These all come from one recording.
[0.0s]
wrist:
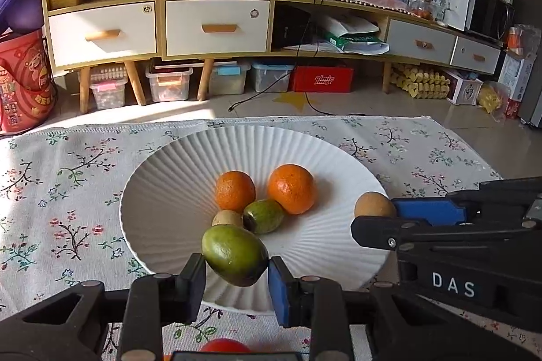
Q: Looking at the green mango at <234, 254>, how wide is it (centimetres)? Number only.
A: 3.3
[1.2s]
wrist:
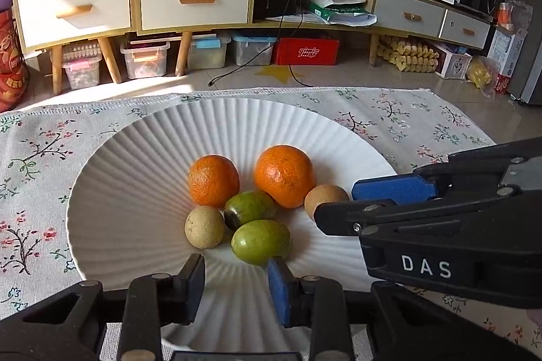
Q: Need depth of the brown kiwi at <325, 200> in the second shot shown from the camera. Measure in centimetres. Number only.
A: 18.5
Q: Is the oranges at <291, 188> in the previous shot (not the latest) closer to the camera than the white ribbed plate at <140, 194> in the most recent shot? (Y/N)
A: N
